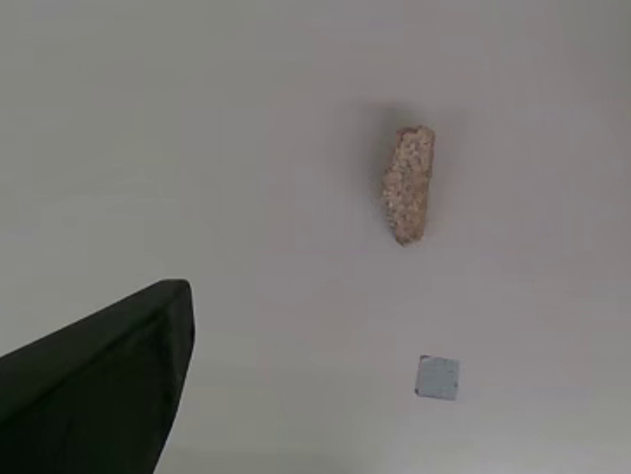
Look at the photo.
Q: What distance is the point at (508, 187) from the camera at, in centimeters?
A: 35.5
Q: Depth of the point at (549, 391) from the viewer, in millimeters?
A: 354
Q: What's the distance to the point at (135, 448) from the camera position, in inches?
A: 3.6
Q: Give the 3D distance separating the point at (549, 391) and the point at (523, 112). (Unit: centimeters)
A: 14.8
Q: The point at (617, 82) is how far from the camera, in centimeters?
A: 35.2
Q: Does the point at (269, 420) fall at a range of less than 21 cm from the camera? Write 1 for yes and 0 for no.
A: 0
